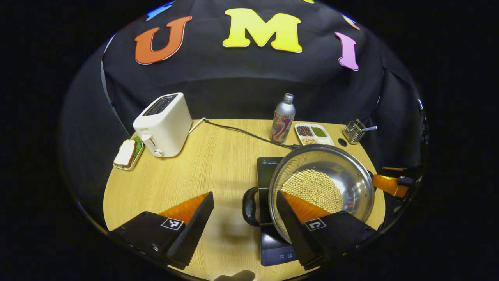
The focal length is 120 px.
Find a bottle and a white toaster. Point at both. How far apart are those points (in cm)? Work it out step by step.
Bottle: at (282, 118), depth ≈ 28.4 cm
White toaster: at (163, 123), depth ≈ 22.7 cm
Difference in the image plane ≈ 27.0 cm
Depth difference = 28.4 − 22.7 = 5.7 cm
Straight-line distance = √(difference in the image plane² + depth difference²) = √(27.0² + 5.7²) = 27.6 cm
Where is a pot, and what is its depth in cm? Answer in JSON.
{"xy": [343, 172], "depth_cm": 22.9}
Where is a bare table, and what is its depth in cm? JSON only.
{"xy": [218, 155], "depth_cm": 31.4}
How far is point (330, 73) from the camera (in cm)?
37.8
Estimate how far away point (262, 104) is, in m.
0.503
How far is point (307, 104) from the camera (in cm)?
50.1
